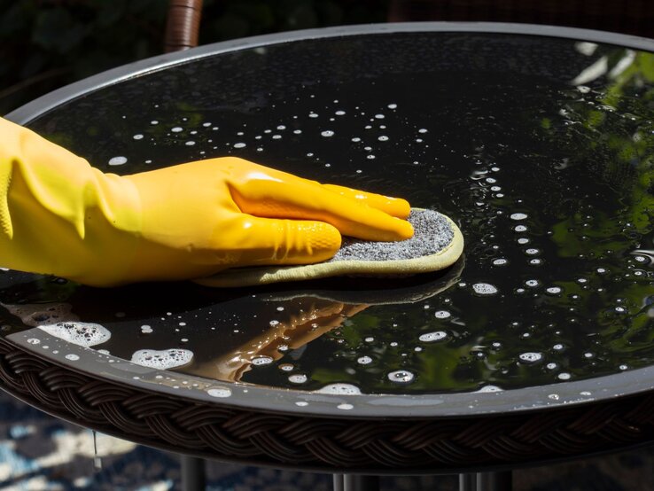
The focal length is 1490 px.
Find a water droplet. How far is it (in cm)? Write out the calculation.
Pixel: (340, 389)
Edge pixels: (316, 390), (360, 390)
Span in the image = 360 - 316 = 44 px
Actual span ≈ 2.5 cm
Depth = focal length · actual span / span in the image = 1490 · 2.5 / 44 = 84.7 cm
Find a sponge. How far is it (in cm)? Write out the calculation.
Pixel: (365, 256)
Edge pixels: (195, 280), (461, 237)
Span in the image = √((461 - 195)² + (280 - 237)²) = 269 px
Actual span ≈ 17.9 cm
Depth = focal length · actual span / span in the image = 1490 · 17.9 / 269 = 99.1 cm
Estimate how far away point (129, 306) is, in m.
0.954
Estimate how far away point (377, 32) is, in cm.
147.8
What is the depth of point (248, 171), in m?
0.977
